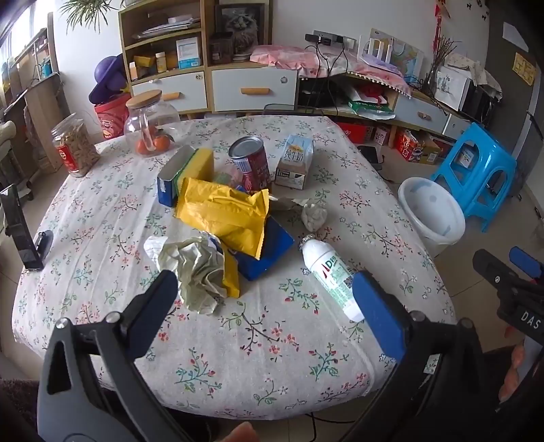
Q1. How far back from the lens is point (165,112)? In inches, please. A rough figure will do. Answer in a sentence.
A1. Point (165,112) lies at roughly 14 in from the camera.

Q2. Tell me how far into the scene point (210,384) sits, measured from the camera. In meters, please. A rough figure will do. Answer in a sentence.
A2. Seen from the camera, point (210,384) lies at a depth of 0.15 m.

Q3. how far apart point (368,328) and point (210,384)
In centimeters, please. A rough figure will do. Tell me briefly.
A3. Straight-line distance, point (368,328) to point (210,384): 18 cm.

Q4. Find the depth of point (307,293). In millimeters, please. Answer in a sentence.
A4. From where the picture was taken, point (307,293) is about 221 mm away.

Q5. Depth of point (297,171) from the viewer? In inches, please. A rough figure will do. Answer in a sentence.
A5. Point (297,171) appears at a camera distance of 12 in.

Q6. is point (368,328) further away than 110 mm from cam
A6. Yes

